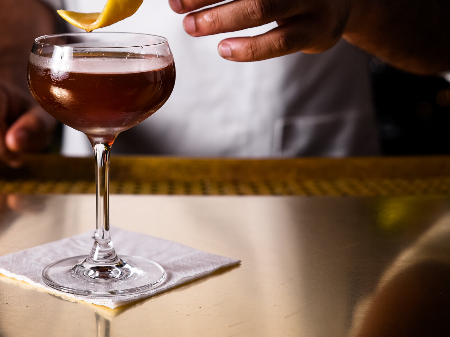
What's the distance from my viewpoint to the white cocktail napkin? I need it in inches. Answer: 27.8
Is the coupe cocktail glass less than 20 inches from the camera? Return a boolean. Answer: False
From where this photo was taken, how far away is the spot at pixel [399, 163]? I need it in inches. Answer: 35.0
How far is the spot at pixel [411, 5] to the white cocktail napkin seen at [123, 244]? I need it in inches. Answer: 11.9
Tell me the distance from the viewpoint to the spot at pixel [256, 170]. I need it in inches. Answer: 34.6
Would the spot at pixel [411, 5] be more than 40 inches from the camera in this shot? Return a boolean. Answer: False
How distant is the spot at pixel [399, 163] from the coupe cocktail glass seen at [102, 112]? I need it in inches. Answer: 13.8
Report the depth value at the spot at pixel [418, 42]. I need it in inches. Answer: 33.4
